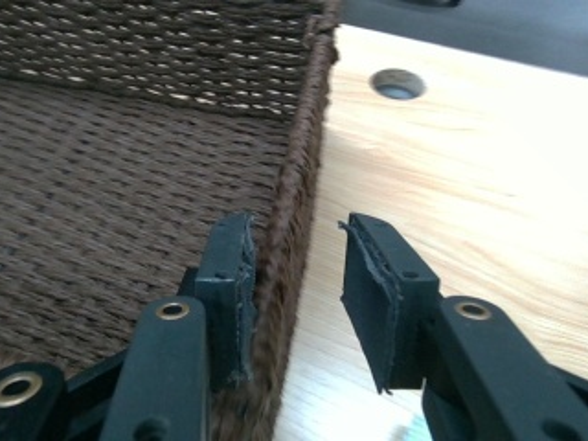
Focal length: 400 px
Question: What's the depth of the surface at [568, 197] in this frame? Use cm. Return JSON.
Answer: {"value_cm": 29.6}

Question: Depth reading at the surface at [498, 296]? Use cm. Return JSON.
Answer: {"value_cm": 24.6}

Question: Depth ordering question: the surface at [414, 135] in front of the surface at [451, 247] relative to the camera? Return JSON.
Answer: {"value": false}

